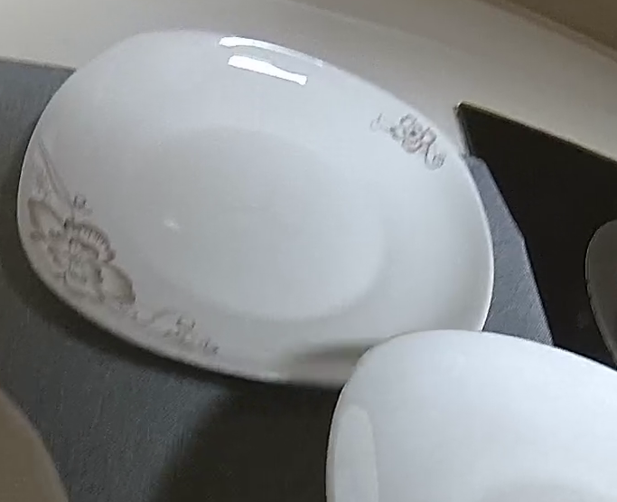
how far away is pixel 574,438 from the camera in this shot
It's about 193 millimeters away.
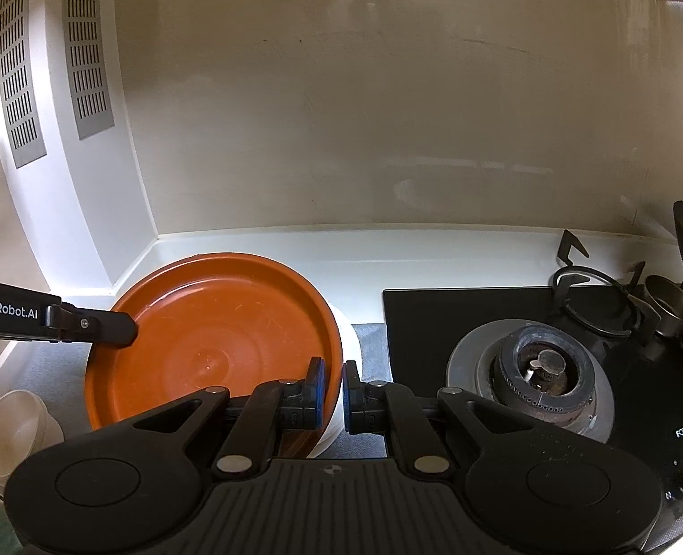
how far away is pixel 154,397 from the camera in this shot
It's about 148 millimeters away.
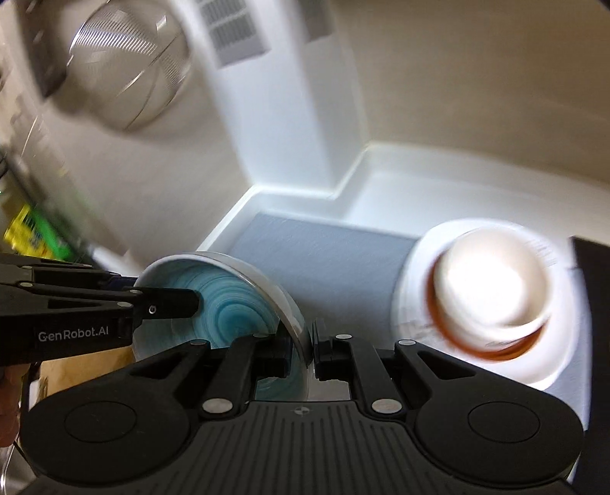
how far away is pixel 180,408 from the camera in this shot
It's about 52 millimeters away.
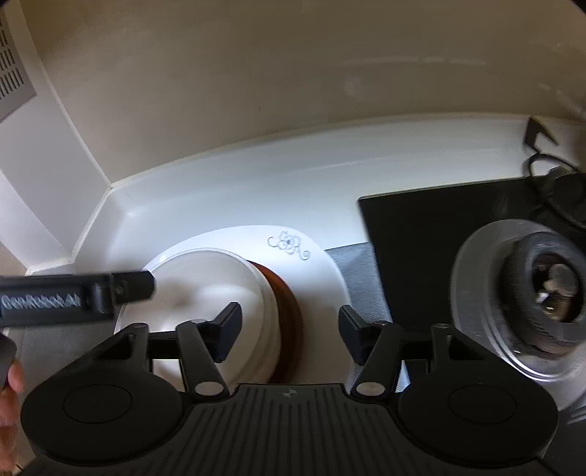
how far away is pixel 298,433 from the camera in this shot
It's about 44 millimeters away.
